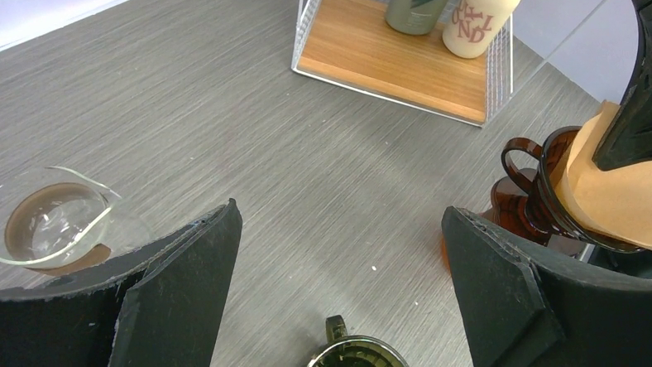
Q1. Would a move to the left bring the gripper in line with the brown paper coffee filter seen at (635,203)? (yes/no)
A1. No

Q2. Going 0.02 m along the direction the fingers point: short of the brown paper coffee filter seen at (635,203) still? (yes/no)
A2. Yes

